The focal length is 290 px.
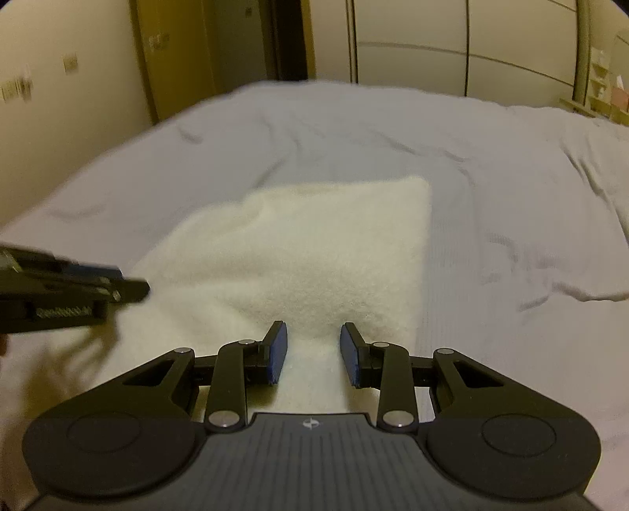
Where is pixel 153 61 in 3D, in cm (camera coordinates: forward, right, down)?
(129.2, -104.1, -131.8)

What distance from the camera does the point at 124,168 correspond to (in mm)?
527

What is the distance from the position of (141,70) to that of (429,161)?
6.452ft

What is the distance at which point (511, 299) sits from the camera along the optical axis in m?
0.24

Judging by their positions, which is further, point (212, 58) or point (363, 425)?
point (212, 58)

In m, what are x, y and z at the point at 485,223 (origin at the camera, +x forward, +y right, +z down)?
(0.338, 0.222, -0.060)

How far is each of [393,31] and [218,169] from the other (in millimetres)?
1919

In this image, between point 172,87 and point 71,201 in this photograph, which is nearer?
point 71,201

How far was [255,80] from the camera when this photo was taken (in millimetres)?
2920

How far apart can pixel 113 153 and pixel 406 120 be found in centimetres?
76.6

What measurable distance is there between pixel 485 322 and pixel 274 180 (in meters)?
0.34

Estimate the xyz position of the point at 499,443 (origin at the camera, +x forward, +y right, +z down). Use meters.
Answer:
(0.043, 0.037, 0.036)

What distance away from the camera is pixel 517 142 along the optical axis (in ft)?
1.77

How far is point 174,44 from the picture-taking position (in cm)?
137.3

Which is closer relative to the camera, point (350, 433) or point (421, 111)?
point (350, 433)

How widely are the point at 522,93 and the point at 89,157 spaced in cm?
281.5

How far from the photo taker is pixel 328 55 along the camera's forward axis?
171.8 cm

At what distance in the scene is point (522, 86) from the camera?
136.2cm

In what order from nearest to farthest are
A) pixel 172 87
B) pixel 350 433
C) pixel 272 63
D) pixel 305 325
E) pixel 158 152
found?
pixel 350 433, pixel 305 325, pixel 158 152, pixel 172 87, pixel 272 63

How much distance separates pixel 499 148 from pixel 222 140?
0.59 m

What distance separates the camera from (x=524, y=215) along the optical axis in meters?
0.35

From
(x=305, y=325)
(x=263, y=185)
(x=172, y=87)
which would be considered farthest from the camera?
(x=172, y=87)

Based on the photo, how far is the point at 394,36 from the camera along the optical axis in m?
1.51
